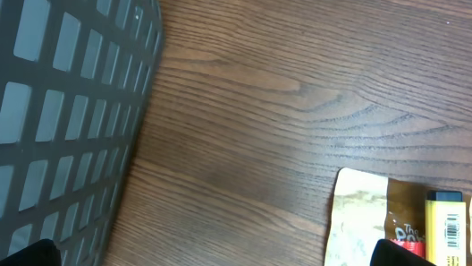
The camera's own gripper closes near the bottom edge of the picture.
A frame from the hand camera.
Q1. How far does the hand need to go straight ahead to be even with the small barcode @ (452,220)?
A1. 106 millimeters

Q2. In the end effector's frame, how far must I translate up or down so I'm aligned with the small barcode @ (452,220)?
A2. Down: 71 millimeters

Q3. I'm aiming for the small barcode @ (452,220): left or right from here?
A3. Right

